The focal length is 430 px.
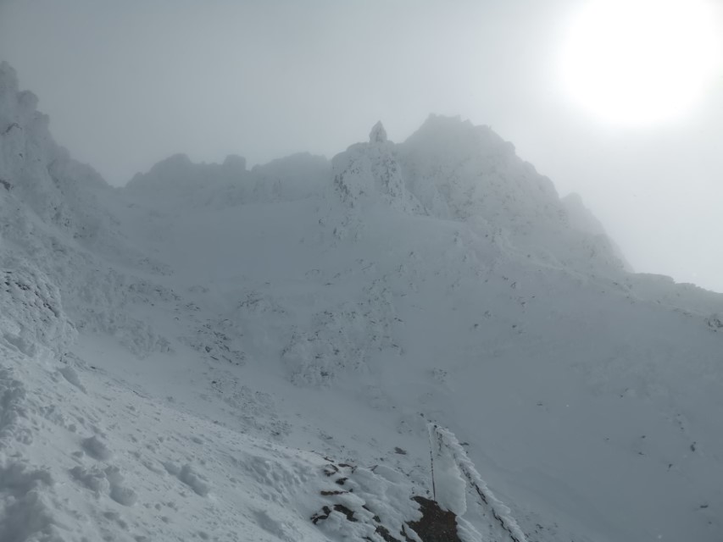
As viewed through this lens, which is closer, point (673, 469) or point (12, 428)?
point (12, 428)

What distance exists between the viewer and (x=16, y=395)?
827 cm

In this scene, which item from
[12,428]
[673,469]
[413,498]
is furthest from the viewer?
[673,469]

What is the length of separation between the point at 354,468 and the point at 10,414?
1157 centimetres

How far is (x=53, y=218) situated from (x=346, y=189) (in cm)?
3460

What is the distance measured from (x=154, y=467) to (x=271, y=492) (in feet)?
13.0

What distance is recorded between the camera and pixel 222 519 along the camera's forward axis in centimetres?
912

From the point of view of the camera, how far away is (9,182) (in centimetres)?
4034

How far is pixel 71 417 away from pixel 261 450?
770 cm

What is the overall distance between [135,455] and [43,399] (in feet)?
7.54

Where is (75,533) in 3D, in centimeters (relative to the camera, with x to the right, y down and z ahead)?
(-395, 362, 590)

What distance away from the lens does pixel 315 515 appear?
1230 cm

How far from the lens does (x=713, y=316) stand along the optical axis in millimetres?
38469

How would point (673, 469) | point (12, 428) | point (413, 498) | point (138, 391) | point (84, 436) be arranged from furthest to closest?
point (673, 469) → point (138, 391) → point (413, 498) → point (84, 436) → point (12, 428)

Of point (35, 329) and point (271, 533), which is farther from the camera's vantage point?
point (35, 329)

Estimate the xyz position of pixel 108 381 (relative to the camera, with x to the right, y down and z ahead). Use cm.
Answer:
(-1183, 517, 1995)

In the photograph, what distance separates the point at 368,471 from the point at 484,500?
4.45 meters

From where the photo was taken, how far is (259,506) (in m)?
10.9

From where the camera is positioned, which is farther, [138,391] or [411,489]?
[138,391]

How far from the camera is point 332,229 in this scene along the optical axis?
2264 inches

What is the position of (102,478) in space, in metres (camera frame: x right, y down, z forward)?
(-4.54, 3.63, 7.48)

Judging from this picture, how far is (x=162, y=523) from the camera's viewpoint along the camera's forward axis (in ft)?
24.7

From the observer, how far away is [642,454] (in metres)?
30.2
